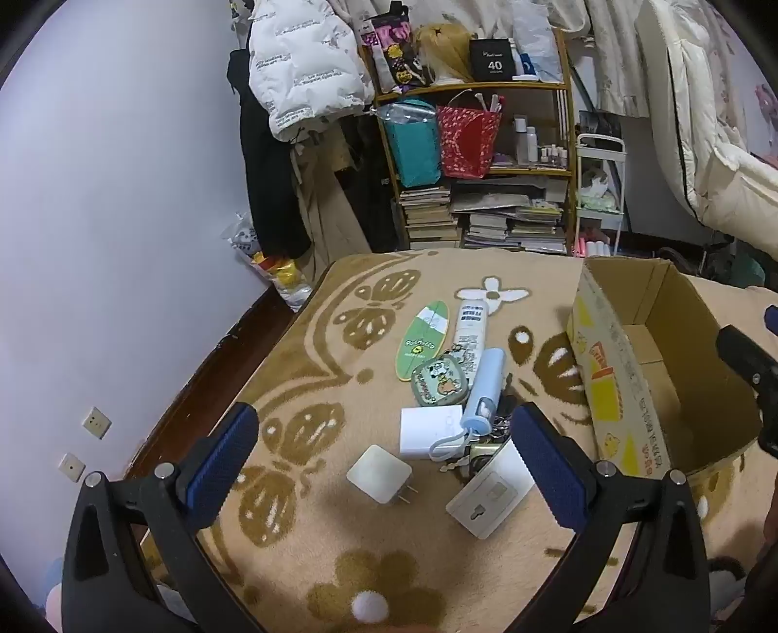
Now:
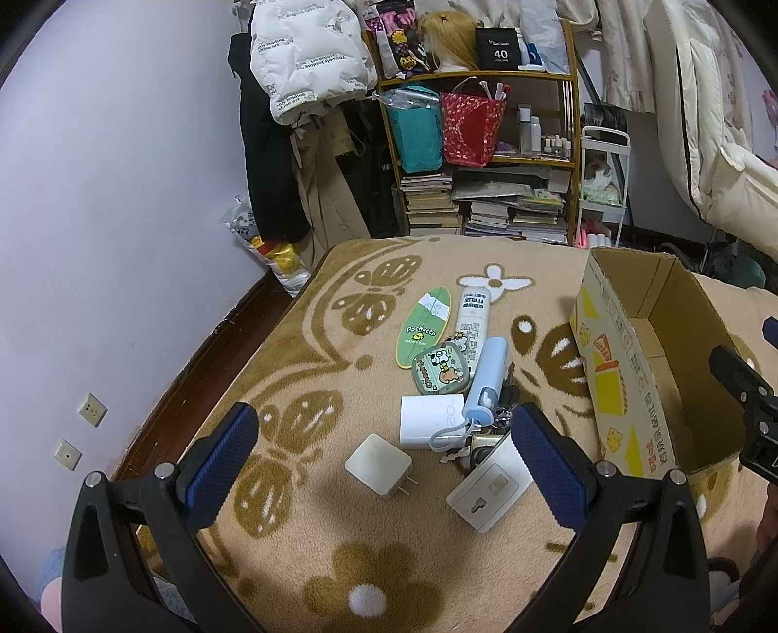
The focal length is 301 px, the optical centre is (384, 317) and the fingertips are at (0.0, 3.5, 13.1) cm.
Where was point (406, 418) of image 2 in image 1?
[406, 429]
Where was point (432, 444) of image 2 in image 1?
[431, 454]
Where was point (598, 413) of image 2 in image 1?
[595, 420]
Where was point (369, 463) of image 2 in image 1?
[371, 473]
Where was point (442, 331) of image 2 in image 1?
[440, 344]
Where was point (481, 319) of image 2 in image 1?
[479, 331]
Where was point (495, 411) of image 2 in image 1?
[493, 421]
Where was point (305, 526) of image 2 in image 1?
[308, 534]
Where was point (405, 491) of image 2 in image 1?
[406, 500]
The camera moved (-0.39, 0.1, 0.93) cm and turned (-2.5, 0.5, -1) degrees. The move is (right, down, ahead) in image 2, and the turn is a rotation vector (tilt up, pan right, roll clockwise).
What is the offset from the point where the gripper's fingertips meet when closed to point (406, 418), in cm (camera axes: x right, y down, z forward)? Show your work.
In image 1: (406, 429)
Lens distortion: small
With the camera's turn undone = (406, 429) rotated by (2.5, -0.5, 1) degrees = (401, 415)
Shift in x = 401 − 406 = -5 px, too small to triangulate
Depth ≈ 27.8 cm
Right of the camera ≈ 2.1 cm
Down from the camera ≈ 9.7 cm
From the fingertips = (right, down, depth) − fingertips = (2.1, 9.7, 27.8) − (0.0, 3.5, 13.1) = (2.1, 6.2, 14.7) cm
Between the fingers? no
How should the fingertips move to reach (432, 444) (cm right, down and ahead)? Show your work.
In image 1: (431, 454)
Lens distortion: small
With the camera's turn undone = (431, 454) rotated by (2.5, -0.5, 1) degrees = (425, 439)
Shift in x = 425 − 432 = -7 px, too small to triangulate
Depth ≈ 25.6 cm
Right of the camera ≈ 4.4 cm
Down from the camera ≈ 11.6 cm
From the fingertips = (right, down, depth) − fingertips = (4.4, 11.6, 25.6) − (0.0, 3.5, 13.1) = (4.4, 8.1, 12.5) cm
Between the fingers? no
